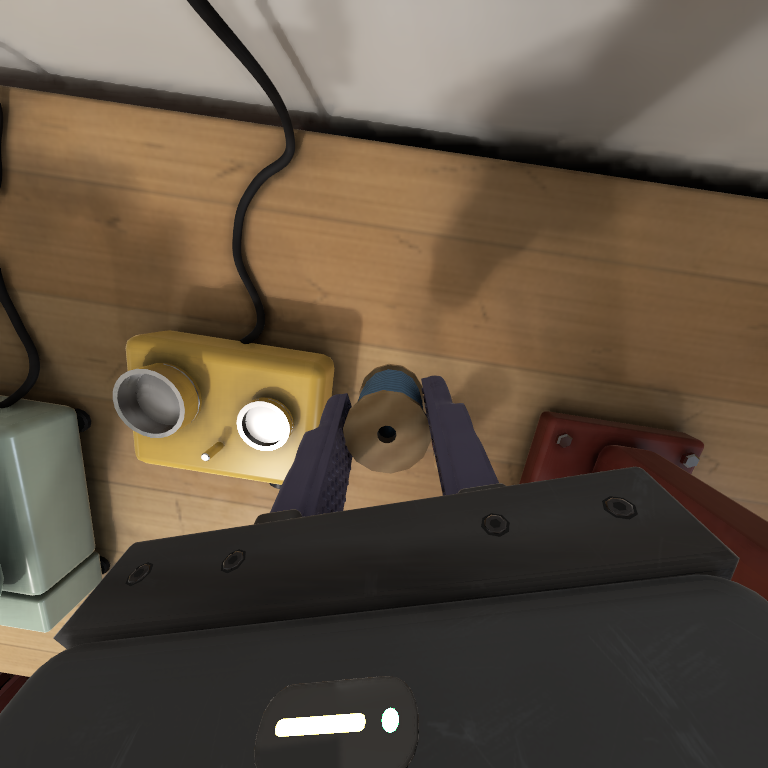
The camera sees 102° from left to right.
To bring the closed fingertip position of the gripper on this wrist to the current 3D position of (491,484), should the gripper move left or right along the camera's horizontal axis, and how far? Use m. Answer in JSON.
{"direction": "right", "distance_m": 0.025}

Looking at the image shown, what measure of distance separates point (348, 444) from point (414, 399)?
33 millimetres

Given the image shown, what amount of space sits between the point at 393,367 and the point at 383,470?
59 millimetres

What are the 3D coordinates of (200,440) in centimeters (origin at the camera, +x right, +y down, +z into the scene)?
(-13.2, 4.1, 22.3)

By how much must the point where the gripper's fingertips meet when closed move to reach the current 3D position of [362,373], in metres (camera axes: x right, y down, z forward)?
(-0.020, -0.018, 0.102)

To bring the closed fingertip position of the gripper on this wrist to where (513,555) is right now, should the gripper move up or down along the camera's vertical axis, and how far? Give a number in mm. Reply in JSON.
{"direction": "down", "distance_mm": 18}

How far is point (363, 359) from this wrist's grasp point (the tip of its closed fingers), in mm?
105

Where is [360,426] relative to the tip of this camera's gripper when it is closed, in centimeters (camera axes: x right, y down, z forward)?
(-1.2, 0.8, -2.8)

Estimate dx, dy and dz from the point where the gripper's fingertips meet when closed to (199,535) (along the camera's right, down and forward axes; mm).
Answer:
(-43, 24, -84)

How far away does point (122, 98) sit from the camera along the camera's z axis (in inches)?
9.83

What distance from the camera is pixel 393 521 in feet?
0.20

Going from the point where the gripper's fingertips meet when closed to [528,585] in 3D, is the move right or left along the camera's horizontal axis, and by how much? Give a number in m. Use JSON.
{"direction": "right", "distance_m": 0.019}

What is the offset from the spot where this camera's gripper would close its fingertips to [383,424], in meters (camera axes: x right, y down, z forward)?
(-0.002, 0.007, -0.028)

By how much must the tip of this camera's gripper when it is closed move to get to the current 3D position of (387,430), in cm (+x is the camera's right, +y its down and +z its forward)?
(-0.1, 1.0, -2.2)

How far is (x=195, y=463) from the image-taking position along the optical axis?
0.23 metres

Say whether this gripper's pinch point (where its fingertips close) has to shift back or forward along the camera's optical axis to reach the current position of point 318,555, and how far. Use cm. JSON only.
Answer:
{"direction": "back", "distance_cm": 9.5}

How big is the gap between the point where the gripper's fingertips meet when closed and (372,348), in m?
0.10

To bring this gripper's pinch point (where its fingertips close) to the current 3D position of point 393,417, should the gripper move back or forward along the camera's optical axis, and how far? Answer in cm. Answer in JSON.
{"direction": "back", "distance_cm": 3.0}

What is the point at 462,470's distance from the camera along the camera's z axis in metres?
0.09

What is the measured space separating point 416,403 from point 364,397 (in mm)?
21
